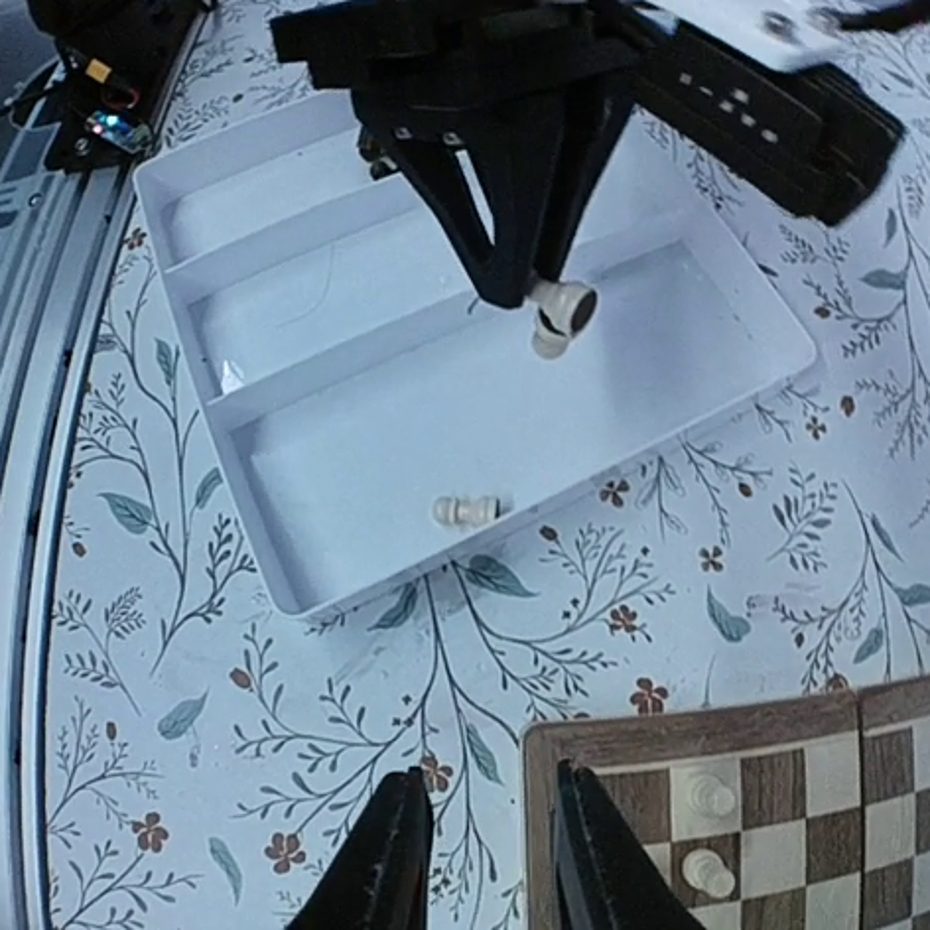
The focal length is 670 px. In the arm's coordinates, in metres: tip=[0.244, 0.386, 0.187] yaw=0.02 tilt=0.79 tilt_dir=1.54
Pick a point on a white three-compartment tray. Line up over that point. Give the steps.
White three-compartment tray: at (367, 393)
Going straight down, the gripper lands at: (464, 730)
Error right in the image ≈ -0.043 m
Error up in the image ≈ 0.151 m
Image right, in the arm's axes = (cos(yaw), sin(yaw)) = (cos(0.02), sin(0.02)) = (1.000, 0.020)
Image up, in the arm's axes = (-sin(yaw), cos(yaw)) = (-0.020, 1.000)
Move = error right × image right + error up × image up = -0.043 × (1.000, 0.020) + 0.151 × (-0.020, 1.000) = (-0.046, 0.150) m
Target = tip + move = (0.244, 0.386) + (-0.046, 0.150) = (0.198, 0.536) m
Length of the move = √((-0.046)² + 0.150²) = 0.157 m
Lined up already (within 0.02 m)? 0.157 ≥ 0.02, so no
